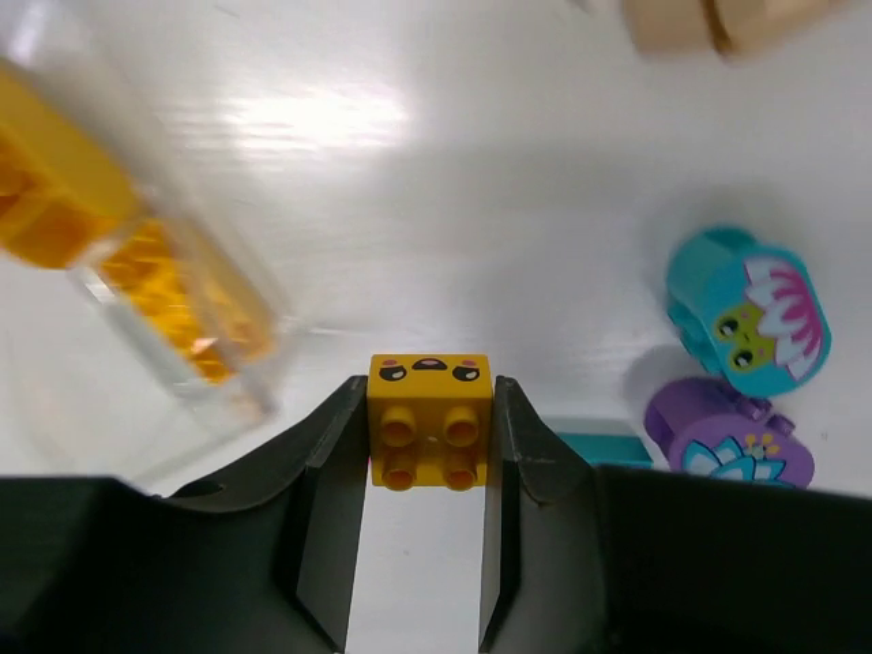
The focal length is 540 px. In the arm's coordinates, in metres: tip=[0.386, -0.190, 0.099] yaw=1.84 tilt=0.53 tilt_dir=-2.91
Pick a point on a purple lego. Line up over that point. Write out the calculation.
Purple lego: at (715, 432)
Where the gripper would land: (418, 306)
Offset right in the picture ≈ 0.118 m
Offset up in the picture ≈ -0.042 m
Picture right, in the arm's axes = (cos(yaw), sin(yaw)) = (cos(1.84), sin(1.84)) = (-0.266, 0.964)
Picture up, in the arm's axes = (-sin(yaw), cos(yaw)) = (-0.964, -0.266)
Move = offset right × picture right + offset up × picture up = 0.118 × (-0.266, 0.964) + (-0.042) × (-0.964, -0.266) = (0.009, 0.125) m
New position = tip + move = (0.386, -0.190) + (0.009, 0.125) = (0.395, -0.065) m
Distance to move = √(0.009² + 0.125²) = 0.125 m
Lined up before moving (within 0.02 m)? 0.125 ≥ 0.02, so no
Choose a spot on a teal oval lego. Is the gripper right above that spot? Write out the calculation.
Teal oval lego: at (745, 312)
Where the gripper would land: (418, 306)
Offset right in the picture ≈ 0.117 m
Offset up in the picture ≈ 0.009 m
Picture right, in the arm's axes = (cos(yaw), sin(yaw)) = (cos(1.84), sin(1.84)) = (-0.266, 0.964)
Picture up, in the arm's axes = (-sin(yaw), cos(yaw)) = (-0.964, -0.266)
Move = offset right × picture right + offset up × picture up = 0.117 × (-0.266, 0.964) + 0.009 × (-0.964, -0.266) = (-0.040, 0.110) m
New position = tip + move = (0.386, -0.190) + (-0.040, 0.110) = (0.346, -0.080) m
Distance to move = √((-0.040)² + 0.110²) = 0.117 m
Lined up (within 0.02 m)? 0.117 ≥ 0.02, so no
